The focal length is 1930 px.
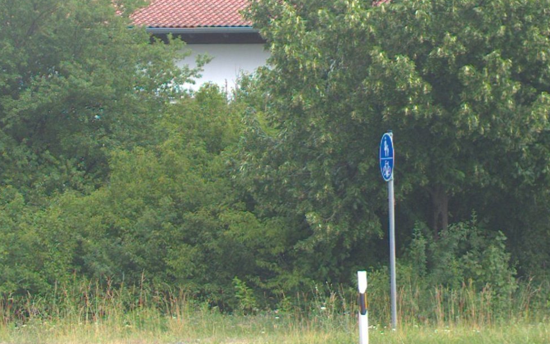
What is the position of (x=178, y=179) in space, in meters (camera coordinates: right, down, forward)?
(-1.67, 0.12, 33.35)

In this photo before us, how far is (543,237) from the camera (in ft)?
109

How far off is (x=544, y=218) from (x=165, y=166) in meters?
6.76

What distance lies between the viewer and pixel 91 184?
34.6 m

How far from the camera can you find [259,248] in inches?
1255

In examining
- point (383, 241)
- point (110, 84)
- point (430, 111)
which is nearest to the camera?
point (430, 111)

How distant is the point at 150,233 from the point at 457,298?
6.22m

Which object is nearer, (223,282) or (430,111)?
(430,111)

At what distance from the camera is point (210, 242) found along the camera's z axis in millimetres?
32809

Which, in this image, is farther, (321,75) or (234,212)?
(234,212)

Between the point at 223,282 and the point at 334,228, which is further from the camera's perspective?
the point at 223,282

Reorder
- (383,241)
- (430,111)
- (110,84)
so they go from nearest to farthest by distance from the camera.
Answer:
(430,111) → (383,241) → (110,84)

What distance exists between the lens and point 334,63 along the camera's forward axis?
29.1 metres

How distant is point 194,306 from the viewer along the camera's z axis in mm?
28393

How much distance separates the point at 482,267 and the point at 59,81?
9689 mm

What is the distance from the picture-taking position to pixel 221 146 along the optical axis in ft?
118

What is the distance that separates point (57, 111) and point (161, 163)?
11.0 feet

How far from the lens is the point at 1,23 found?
35.3m

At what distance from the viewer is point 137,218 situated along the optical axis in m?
33.4

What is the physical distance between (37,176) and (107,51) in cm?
270

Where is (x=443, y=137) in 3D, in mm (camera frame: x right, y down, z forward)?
(2609, -535, 29945)

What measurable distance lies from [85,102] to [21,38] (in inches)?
89.0

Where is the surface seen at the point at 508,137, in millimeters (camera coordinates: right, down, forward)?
(3550, -527, 29513)
